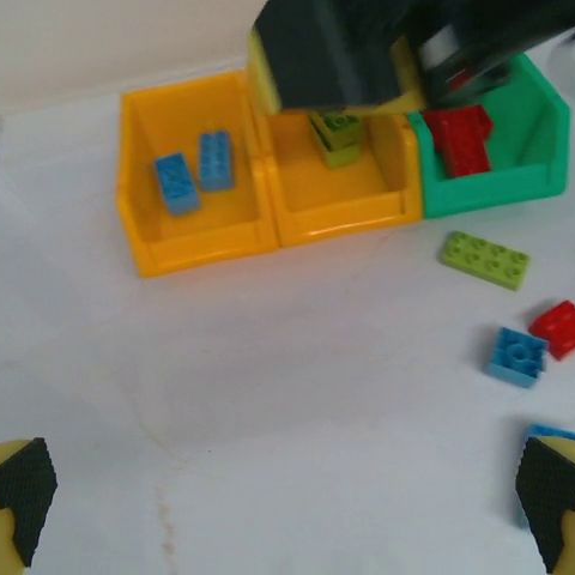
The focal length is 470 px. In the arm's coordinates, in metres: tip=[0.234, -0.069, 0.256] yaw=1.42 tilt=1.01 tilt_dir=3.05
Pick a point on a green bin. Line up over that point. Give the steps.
Green bin: at (489, 189)
Where the gripper would land: (319, 544)
Offset right in the image: about 0.153 m
Offset up in the image: about 0.250 m
Image right, in the arm's axes = (cos(yaw), sin(yaw)) = (cos(1.42), sin(1.42)) = (0.150, 0.989)
Image up, in the arm's axes = (-sin(yaw), cos(yaw)) = (-0.989, 0.150)
Move = offset right * image right + offset up * image up = 0.153 * (0.150, 0.989) + 0.250 * (-0.989, 0.150) = (-0.224, 0.189) m
Goal = tip + move = (0.234, -0.069) + (-0.224, 0.189) = (0.010, 0.120) m
Distance to move = sqrt((-0.224)^2 + 0.189^2) = 0.293 m
Lined up already (within 0.02 m)? 0.293 >= 0.02, so no
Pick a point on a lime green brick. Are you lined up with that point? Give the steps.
Lime green brick: at (337, 134)
Where the gripper would land: (319, 544)
Offset right in the image: about 0.036 m
Offset up in the image: about 0.325 m
Image right, in the arm's axes = (cos(yaw), sin(yaw)) = (cos(1.42), sin(1.42)) = (0.150, 0.989)
Image up, in the arm's axes = (-sin(yaw), cos(yaw)) = (-0.989, 0.150)
Move = offset right * image right + offset up * image up = 0.036 * (0.150, 0.989) + 0.325 * (-0.989, 0.150) = (-0.316, 0.084) m
Goal = tip + move = (0.234, -0.069) + (-0.316, 0.084) = (-0.082, 0.015) m
Distance to move = sqrt((-0.316)^2 + 0.084^2) = 0.327 m
Lined up (within 0.02 m)? 0.327 >= 0.02, so no
